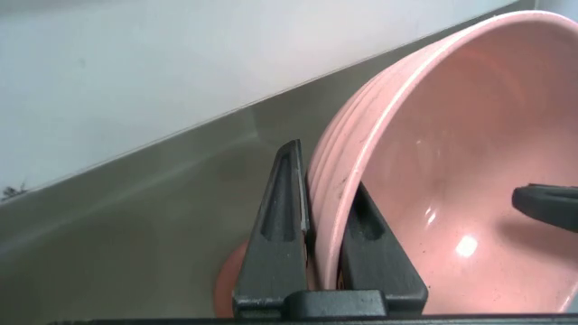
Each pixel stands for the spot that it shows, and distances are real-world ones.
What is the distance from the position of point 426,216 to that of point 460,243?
0.023 meters

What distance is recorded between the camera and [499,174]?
155mm

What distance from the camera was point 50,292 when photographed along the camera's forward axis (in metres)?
0.336

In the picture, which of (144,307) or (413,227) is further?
(144,307)

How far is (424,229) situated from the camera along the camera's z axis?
0.168 meters

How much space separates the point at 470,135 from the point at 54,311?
1.537 feet

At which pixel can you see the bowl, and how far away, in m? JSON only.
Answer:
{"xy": [451, 181], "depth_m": 0.166}

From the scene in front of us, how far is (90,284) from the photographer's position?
0.342m

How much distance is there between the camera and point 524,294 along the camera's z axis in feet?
0.468

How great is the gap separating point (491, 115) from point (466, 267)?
0.273 ft

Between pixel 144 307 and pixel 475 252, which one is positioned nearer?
pixel 475 252

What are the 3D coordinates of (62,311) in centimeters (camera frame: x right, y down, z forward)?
(-27.6, 18.1, 35.2)

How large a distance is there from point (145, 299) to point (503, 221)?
362mm

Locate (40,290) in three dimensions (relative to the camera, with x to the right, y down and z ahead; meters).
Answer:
(-0.290, 0.149, 0.336)

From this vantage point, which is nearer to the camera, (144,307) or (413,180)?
(413,180)

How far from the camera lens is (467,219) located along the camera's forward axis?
0.165m

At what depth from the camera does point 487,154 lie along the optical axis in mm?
155

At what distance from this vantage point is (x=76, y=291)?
0.341 meters
